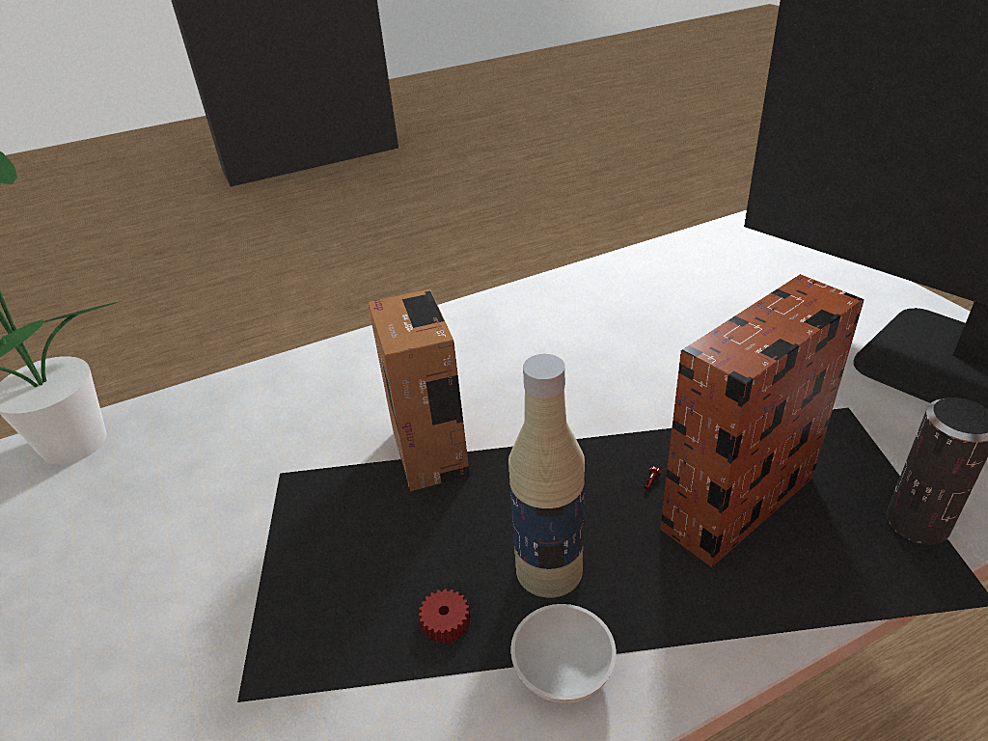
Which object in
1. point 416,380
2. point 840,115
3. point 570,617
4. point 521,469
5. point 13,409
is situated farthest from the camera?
point 840,115

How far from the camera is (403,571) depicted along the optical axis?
0.669 metres

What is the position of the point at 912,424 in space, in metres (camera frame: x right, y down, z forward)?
(0.446, 0.057, 0.781)

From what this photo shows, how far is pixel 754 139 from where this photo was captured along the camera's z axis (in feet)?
12.004

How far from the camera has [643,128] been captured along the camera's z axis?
3.872 metres

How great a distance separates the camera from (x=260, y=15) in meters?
3.256

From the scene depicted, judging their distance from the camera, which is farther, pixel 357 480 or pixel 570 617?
pixel 357 480

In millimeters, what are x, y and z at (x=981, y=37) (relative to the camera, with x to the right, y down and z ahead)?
(456, -312, 684)

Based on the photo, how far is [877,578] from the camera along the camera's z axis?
63.2 centimetres

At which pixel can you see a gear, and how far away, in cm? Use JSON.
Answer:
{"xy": [444, 616], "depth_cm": 61.1}

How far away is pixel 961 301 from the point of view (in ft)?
7.970

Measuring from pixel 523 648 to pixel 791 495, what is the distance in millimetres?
309

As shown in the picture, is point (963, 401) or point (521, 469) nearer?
point (521, 469)

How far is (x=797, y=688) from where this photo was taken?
1.425 metres

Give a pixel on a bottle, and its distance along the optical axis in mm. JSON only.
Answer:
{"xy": [547, 485], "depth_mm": 553}

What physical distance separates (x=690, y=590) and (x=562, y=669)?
0.135 m

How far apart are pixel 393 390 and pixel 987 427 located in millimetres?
492

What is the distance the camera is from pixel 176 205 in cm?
345.3

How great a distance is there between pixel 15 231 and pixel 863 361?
3664mm
